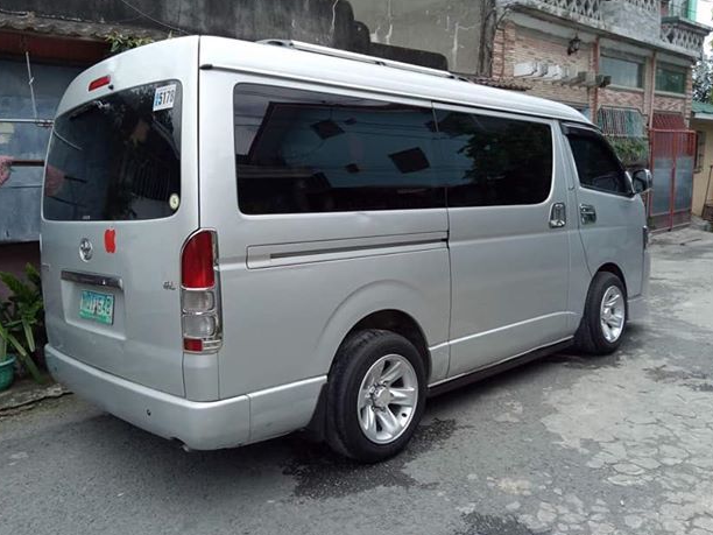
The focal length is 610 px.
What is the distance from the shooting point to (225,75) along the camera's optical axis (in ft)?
8.74

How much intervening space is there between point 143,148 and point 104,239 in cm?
50

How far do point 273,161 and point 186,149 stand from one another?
0.42 metres

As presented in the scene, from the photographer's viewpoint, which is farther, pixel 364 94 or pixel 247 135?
pixel 364 94

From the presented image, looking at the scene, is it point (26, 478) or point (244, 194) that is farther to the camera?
point (26, 478)

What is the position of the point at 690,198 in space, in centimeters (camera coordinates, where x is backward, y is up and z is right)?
(-1541, 174, 843)

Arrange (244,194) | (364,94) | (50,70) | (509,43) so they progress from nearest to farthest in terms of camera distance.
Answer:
(244,194), (364,94), (50,70), (509,43)

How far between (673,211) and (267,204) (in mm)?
14386

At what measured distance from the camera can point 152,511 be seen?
117 inches

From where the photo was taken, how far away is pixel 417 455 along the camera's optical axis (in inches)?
137

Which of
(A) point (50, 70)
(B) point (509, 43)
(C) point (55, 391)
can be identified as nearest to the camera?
(C) point (55, 391)

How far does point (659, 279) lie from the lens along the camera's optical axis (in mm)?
8922

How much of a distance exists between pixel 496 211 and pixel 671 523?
1997 mm

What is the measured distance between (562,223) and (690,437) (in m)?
1.67

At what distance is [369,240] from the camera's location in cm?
319

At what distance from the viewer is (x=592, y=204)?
4.92 metres

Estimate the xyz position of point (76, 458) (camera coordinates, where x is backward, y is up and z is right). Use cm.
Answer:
(-353, -111, -163)

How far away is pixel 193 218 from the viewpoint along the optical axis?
2.54 metres

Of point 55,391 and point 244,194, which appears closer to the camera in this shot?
point 244,194

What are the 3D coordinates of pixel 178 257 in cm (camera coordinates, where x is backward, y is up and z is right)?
(-259, 5, -76)

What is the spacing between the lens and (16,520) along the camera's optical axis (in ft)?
9.57

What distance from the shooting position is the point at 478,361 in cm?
398

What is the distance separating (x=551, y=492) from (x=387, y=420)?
905 mm
